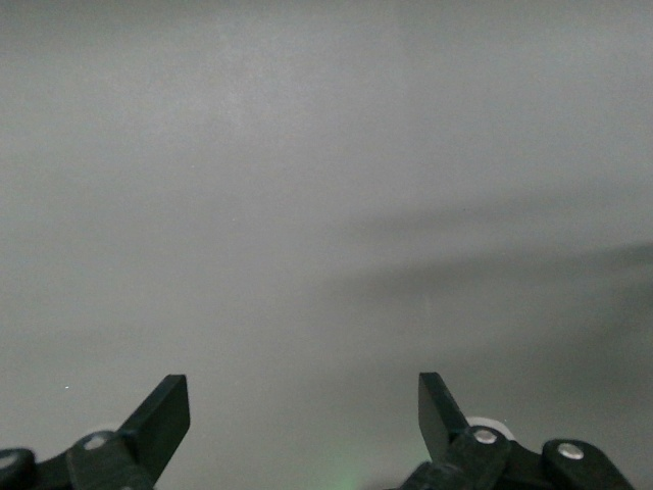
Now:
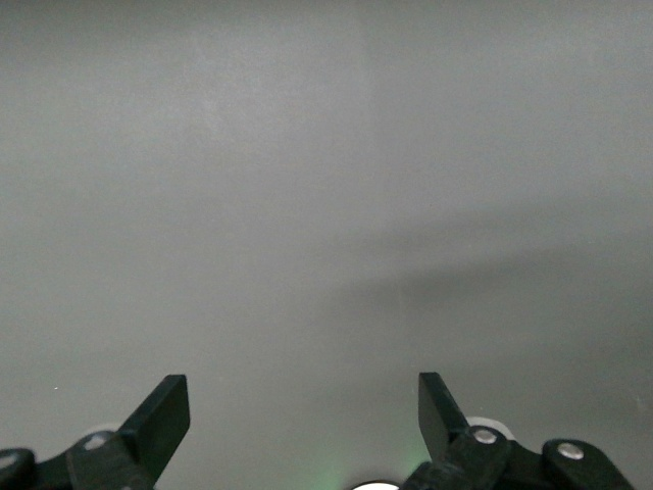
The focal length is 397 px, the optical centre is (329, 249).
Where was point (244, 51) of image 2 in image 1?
[272, 40]
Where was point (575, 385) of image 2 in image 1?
[604, 398]
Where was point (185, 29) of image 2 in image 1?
[210, 14]
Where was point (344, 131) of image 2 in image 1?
[376, 128]
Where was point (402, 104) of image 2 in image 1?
[439, 101]
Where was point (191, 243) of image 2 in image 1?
[210, 242]
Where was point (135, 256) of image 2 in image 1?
[151, 255]
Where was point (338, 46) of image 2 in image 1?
[373, 37]
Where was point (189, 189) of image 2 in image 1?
[209, 186]
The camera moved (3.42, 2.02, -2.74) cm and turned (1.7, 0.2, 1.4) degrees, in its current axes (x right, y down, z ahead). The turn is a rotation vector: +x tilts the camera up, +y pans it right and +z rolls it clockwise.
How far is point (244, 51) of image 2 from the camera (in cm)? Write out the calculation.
Match in image 1: (272, 40)
Lens distortion: small
With the camera's turn undone = (272, 40) rotated by (-1.7, -0.2, -1.4) degrees = (267, 56)
Disparity in x = 267 - 244 = 23 px
Pixels from centre = 267 - 329 = -62 px
Depth = (focal length × move right - pixels from centre × move ahead) / disparity = (397 × 3.42 - (-62) × (-2.74)) / 23 = (1357.74 - 169.88) / 23 = 1187.86 / 23 = 51.6 cm
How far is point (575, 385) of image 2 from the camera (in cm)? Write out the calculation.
Match in image 1: (604, 398)
Lens distortion: small
With the camera's turn undone = (604, 398) rotated by (-1.7, -0.2, -1.4) degrees = (609, 404)
Disparity in x = 609 - 575 = 34 px
Pixels from centre = 609 - 329 = 280 px
Depth = (focal length × move right - pixels from centre × move ahead) / disparity = (397 × 3.42 - 280 × (-2.74)) / 34 = (1357.74 - (-767.2)) / 34 = 2124.94 / 34 = 62.5 cm
